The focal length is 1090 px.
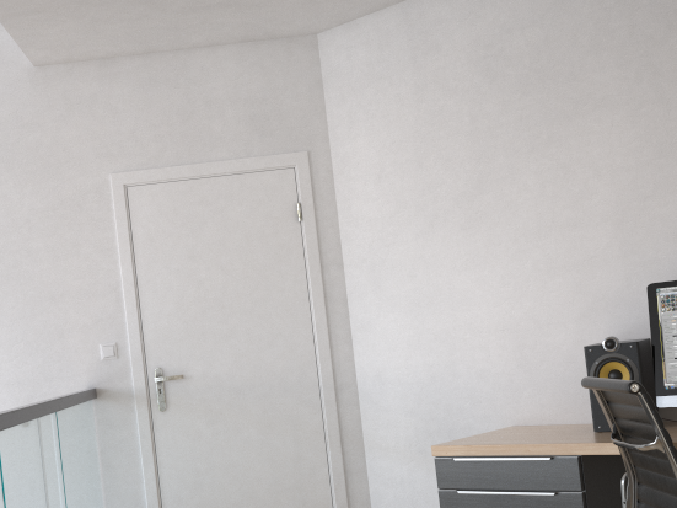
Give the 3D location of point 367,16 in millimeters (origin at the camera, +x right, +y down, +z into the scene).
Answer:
(132, -1109, 5234)

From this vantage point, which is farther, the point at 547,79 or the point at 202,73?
the point at 202,73

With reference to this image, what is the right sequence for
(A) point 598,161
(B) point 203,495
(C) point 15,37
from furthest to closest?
(B) point 203,495 > (C) point 15,37 > (A) point 598,161

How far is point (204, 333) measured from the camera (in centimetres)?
527

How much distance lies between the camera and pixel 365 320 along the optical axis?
17.3 feet

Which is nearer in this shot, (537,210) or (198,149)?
(537,210)

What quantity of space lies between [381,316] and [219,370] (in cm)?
83

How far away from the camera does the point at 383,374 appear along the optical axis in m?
5.20

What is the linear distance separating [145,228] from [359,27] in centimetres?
140

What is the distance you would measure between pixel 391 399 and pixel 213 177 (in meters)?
1.38

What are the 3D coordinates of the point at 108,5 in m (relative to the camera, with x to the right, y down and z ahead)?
(-0.96, -1.04, 4.57)

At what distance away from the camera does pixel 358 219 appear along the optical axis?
529 centimetres

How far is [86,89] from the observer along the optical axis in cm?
532

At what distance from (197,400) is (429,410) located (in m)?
1.12

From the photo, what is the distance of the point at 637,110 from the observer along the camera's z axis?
14.4 feet

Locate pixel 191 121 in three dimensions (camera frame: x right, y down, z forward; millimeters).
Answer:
(-724, -650, 5350)

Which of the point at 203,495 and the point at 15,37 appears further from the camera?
the point at 203,495

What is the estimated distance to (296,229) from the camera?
5347 millimetres

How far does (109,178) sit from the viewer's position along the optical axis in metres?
5.29

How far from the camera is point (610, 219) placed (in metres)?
4.47

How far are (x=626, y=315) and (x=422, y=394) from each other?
3.47 feet

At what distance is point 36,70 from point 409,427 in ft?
8.22

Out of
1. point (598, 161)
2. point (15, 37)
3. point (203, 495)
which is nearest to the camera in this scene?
point (598, 161)
